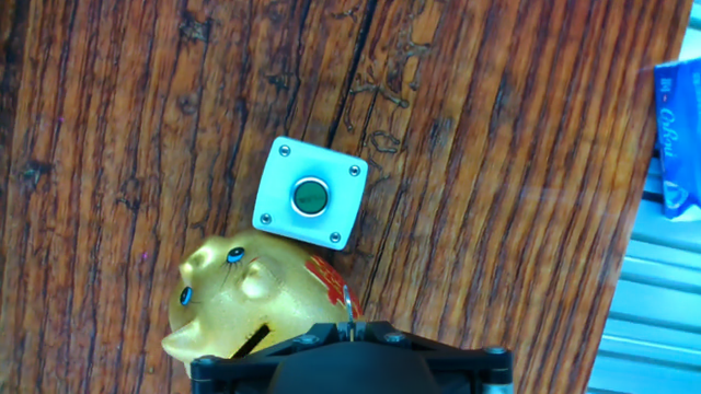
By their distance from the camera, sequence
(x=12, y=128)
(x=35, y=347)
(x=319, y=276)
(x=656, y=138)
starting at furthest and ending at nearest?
(x=656, y=138), (x=35, y=347), (x=12, y=128), (x=319, y=276)

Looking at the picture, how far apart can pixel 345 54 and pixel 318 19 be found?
36 millimetres

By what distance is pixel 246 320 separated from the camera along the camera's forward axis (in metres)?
0.327

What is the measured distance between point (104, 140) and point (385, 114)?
0.237 m

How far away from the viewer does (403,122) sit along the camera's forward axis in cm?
43.8

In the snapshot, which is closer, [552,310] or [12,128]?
[12,128]

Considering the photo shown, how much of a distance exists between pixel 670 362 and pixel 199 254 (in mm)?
477

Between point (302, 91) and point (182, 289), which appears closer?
point (182, 289)

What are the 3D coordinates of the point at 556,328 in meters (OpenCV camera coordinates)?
(0.196, 0.121, 0.483)

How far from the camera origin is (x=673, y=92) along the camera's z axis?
43.3 cm

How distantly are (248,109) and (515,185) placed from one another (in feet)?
0.820

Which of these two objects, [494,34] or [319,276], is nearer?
[319,276]

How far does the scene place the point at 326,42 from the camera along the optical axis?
1.384ft

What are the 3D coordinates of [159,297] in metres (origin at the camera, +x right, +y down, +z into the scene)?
(-0.171, 0.082, 0.436)

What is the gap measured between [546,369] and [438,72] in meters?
0.305

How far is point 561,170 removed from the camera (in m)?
0.461

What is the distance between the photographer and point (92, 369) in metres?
0.440

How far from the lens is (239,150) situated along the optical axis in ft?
1.399

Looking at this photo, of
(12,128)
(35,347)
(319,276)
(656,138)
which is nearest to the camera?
(319,276)

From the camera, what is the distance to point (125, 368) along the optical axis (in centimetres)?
44.3

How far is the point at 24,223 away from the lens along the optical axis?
41.6 cm

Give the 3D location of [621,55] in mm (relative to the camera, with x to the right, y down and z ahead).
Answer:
(242, -135, 451)

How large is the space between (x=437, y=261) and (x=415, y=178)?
0.262 feet
